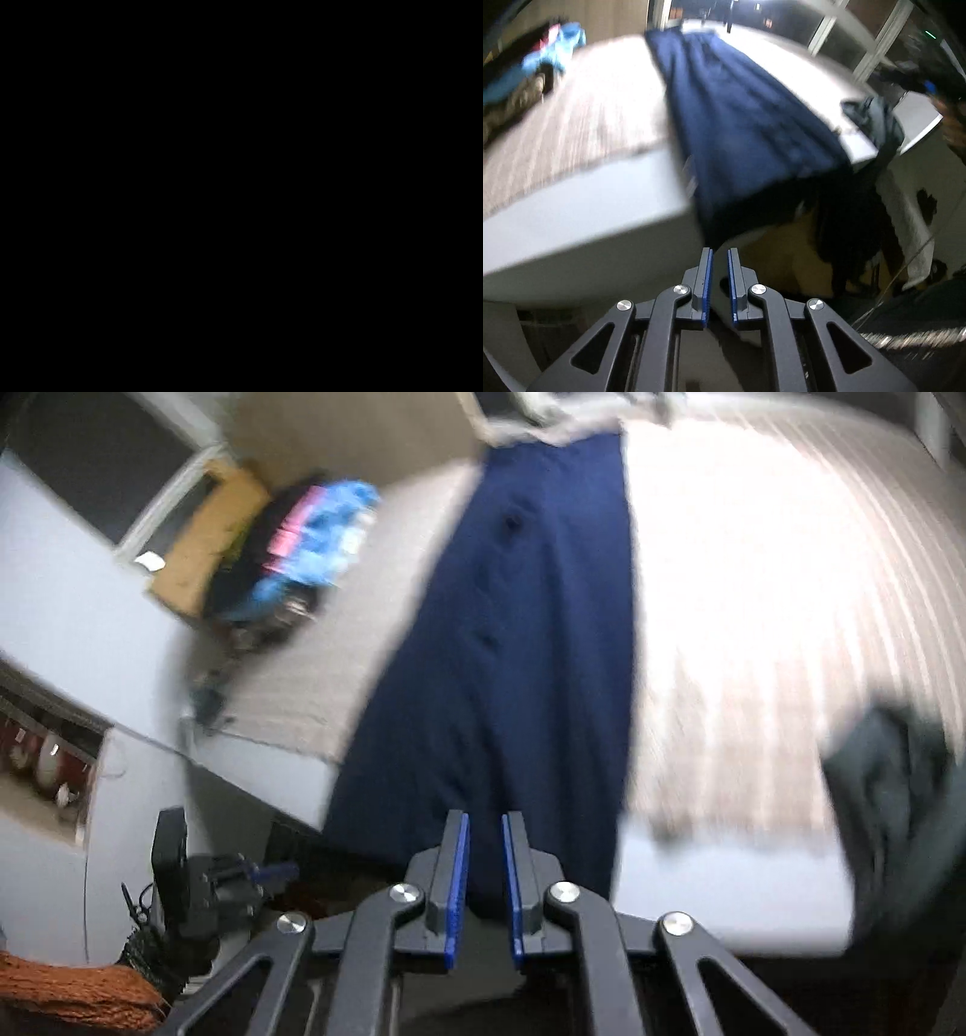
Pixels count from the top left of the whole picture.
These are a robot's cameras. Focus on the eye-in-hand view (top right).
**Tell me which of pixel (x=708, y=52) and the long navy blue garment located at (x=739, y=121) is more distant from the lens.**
pixel (x=708, y=52)

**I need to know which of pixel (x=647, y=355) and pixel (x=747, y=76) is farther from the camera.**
pixel (x=747, y=76)

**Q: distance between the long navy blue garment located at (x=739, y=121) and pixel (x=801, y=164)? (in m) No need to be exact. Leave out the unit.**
0.09

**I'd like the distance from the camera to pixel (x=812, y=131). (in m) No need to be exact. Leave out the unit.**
0.23

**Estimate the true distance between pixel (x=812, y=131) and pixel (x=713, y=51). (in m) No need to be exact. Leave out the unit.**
0.26

